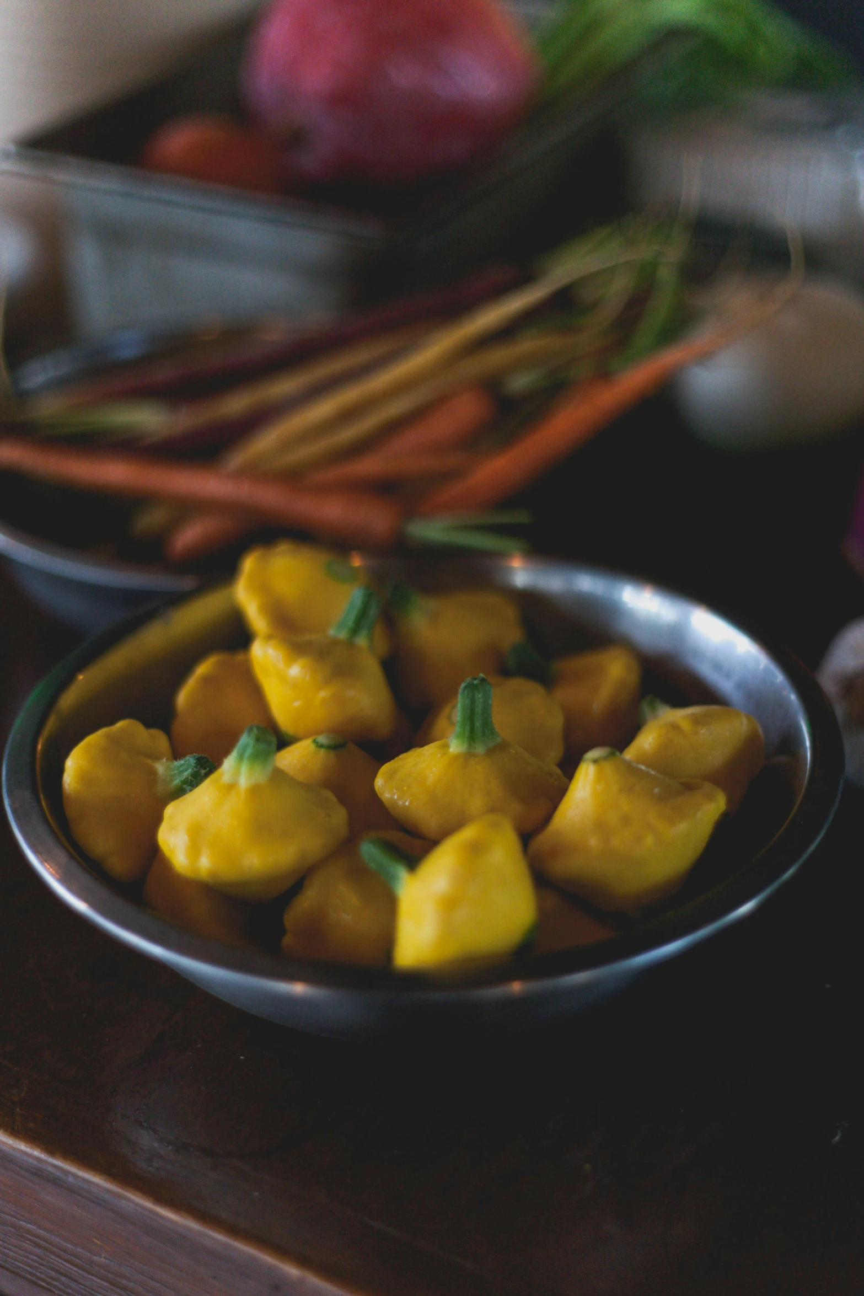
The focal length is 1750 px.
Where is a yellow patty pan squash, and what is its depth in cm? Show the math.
Location: (469, 775)
Edges: (376, 786), (558, 770)
Apparent span = √((558 − 376)² + (786 − 770)²) = 183 px
Physical span ≈ 4.7 cm
Depth = focal length × physical span ÷ apparent span = 1750 × 4.7 ÷ 183 = 44.9 cm
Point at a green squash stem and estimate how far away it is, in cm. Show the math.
Location: (475, 718)
Edges: (473, 752), (477, 675)
Apparent span = √((477 − 473)² + (752 − 675)²) = 77 px
Physical span ≈ 2.0 cm
Depth = focal length × physical span ÷ apparent span = 1750 × 2.0 ÷ 77 = 45.5 cm
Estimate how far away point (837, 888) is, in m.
0.522
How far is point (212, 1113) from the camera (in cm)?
45.4
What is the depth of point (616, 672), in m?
0.519
